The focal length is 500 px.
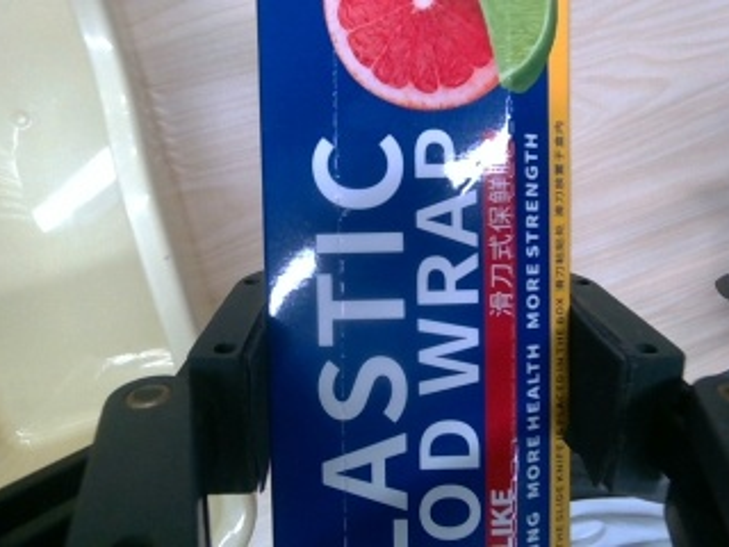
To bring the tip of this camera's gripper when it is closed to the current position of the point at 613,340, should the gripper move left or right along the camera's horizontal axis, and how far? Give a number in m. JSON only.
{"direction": "right", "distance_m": 0.029}

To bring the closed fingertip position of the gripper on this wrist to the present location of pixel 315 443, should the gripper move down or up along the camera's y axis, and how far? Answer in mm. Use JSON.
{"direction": "down", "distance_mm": 21}

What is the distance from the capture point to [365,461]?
8.3 centimetres

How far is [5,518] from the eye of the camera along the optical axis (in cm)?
5.9

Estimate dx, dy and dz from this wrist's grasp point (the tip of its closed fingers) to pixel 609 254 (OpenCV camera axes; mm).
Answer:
(176, -22, 259)

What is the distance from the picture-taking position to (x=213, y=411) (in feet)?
0.235

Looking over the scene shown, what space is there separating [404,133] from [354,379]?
4.1 centimetres

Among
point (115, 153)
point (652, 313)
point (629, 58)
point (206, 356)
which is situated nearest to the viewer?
point (206, 356)

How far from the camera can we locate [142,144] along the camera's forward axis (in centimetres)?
15.8

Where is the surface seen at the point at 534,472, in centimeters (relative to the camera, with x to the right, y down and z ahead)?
(2.9, 3.4, 8.4)

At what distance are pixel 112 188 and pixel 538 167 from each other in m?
0.272

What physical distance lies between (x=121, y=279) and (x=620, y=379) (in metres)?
0.289

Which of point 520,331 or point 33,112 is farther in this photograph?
point 33,112

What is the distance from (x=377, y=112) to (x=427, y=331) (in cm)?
3.7

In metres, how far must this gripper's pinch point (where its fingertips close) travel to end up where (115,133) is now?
0.112

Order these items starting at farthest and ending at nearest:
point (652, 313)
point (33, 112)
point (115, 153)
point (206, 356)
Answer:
point (652, 313) → point (33, 112) → point (115, 153) → point (206, 356)

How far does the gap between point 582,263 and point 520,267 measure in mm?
317

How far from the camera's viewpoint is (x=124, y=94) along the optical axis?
0.530ft

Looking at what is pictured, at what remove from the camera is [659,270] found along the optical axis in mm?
385

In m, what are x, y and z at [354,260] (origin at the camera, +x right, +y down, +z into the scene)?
(-0.002, -0.002, 0.082)

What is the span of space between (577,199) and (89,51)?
317 mm

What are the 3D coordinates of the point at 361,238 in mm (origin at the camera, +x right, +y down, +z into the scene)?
(-1, -6, 82)

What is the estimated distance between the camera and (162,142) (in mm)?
294

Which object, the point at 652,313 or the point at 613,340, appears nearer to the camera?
the point at 613,340

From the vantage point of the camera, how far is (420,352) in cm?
8.2

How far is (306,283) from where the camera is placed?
82mm
